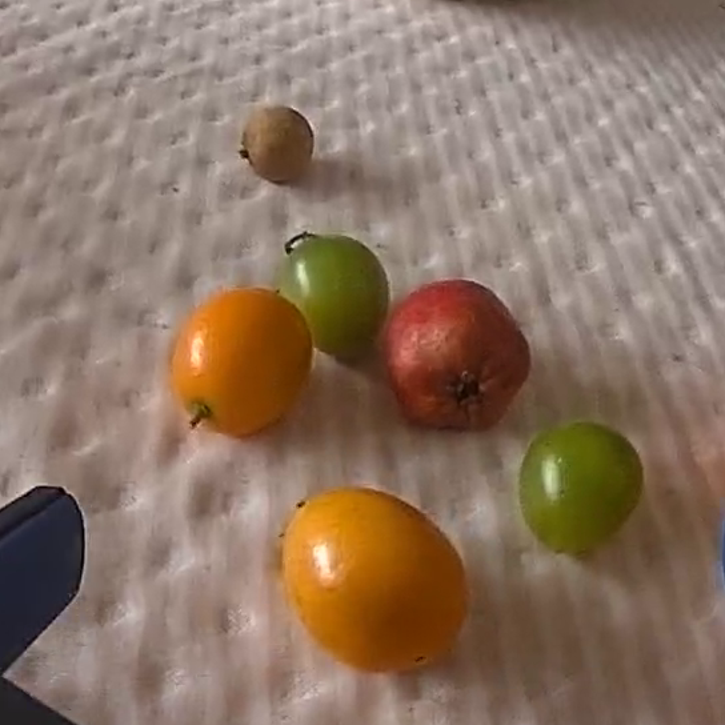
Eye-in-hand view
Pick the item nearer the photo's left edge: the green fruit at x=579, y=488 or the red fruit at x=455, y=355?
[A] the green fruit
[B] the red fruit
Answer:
B
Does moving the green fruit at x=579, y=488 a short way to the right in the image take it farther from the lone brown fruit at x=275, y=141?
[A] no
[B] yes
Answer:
B
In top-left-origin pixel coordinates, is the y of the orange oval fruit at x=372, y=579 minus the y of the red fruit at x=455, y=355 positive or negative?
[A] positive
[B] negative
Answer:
A
